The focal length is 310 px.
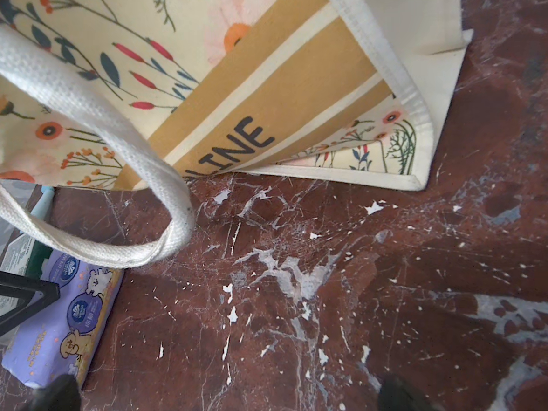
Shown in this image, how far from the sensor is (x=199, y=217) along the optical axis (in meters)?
0.342

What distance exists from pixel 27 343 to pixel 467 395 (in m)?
0.368

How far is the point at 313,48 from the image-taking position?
0.173m

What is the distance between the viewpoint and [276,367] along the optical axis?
0.236m

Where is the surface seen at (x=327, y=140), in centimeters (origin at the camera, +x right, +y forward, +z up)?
(3.7, 24.2, 4.4)

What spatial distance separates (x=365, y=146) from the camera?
28.3 centimetres

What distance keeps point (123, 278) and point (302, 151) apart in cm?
25.9

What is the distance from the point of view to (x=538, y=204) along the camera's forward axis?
8.53 inches

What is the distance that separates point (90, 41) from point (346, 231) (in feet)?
0.687

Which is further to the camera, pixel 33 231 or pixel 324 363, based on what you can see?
pixel 324 363

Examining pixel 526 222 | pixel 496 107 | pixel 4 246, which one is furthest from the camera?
pixel 4 246

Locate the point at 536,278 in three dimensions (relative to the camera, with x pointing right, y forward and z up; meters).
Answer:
(0.143, 0.200, -0.038)

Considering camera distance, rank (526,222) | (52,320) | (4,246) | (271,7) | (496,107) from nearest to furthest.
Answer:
(271,7) < (526,222) < (496,107) < (52,320) < (4,246)

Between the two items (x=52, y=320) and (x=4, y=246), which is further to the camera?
(x=4, y=246)

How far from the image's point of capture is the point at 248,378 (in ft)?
0.788

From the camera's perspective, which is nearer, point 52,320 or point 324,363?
point 324,363

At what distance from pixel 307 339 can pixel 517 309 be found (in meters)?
0.122

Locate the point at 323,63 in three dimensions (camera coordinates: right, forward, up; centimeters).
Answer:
(2.5, 18.1, 7.3)

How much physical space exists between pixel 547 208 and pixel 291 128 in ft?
0.514

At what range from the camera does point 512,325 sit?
0.639 ft

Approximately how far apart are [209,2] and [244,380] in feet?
0.770

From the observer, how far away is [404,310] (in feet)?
0.719

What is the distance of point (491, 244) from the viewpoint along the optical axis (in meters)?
0.217
